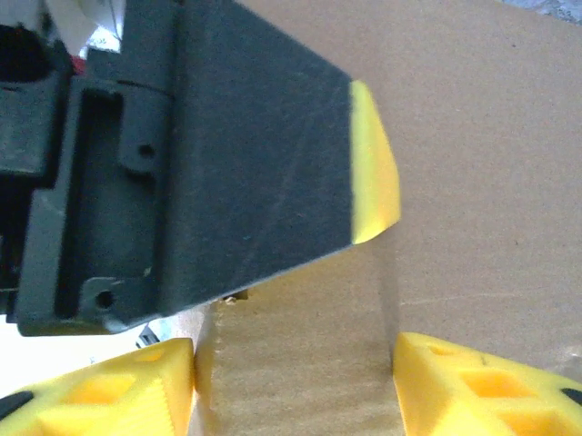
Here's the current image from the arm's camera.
### Distance, the shaded cardboard strip at [301, 364] to pixel [265, 161]?
5.4 cm.

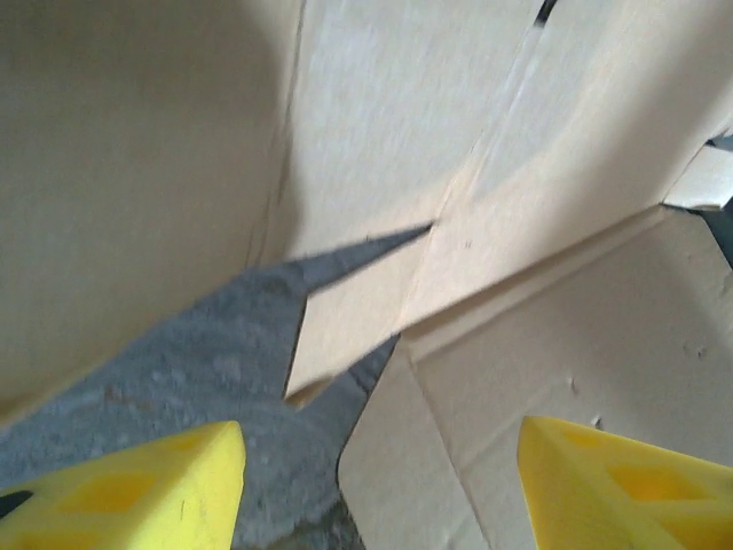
### Distance, pixel [446, 411] to pixel [306, 505]?
6.8 cm.

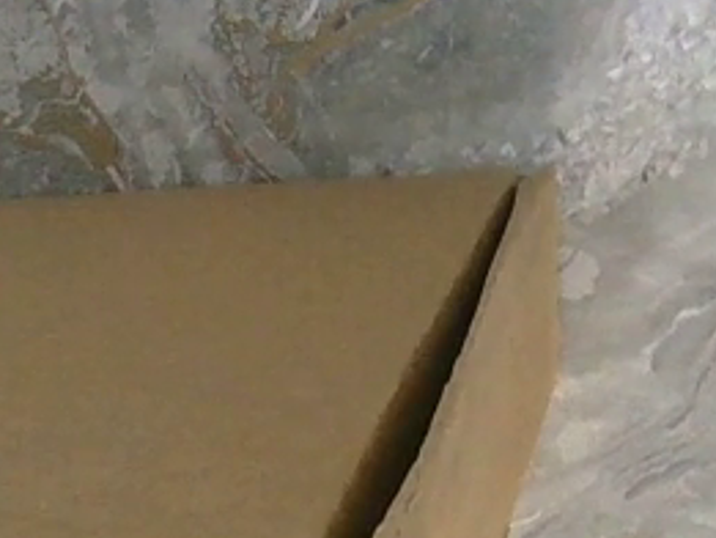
### Distance, pixel [662, 418] to pixel [223, 171]?
11.1 cm.

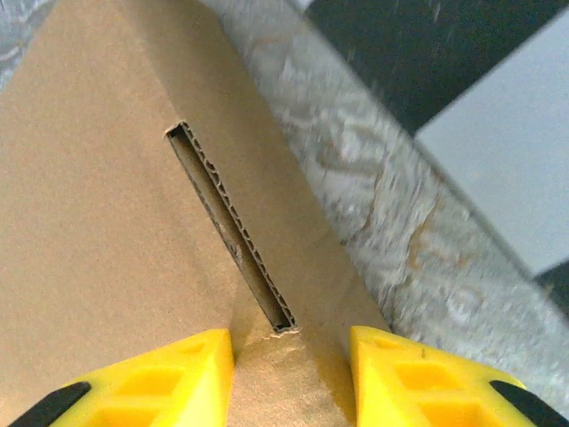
### Distance, the checkerboard panel at [462, 80] to pixel [420, 311]?
8.6 cm.

